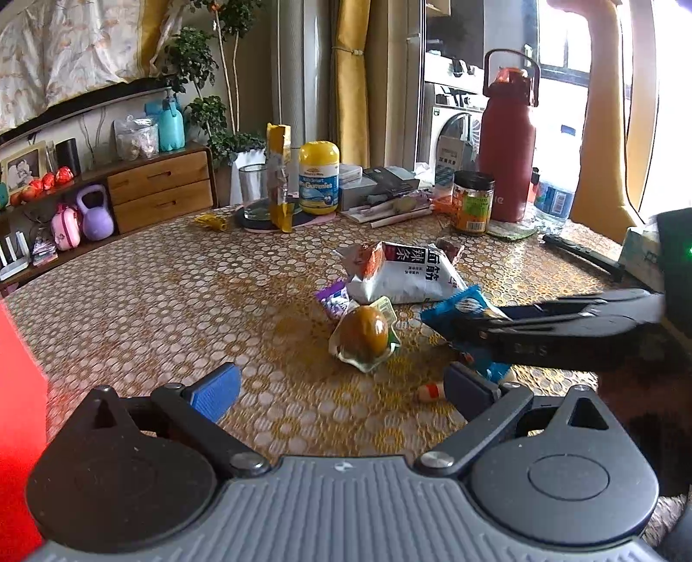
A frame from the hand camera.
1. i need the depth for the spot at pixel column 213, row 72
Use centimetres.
123.1 centimeters, roughly.
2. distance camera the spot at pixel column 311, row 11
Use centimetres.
Close to 110.2 centimeters.
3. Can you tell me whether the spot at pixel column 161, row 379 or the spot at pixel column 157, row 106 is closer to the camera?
The spot at pixel column 161, row 379 sits closer.
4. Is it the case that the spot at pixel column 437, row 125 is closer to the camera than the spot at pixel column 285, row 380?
No
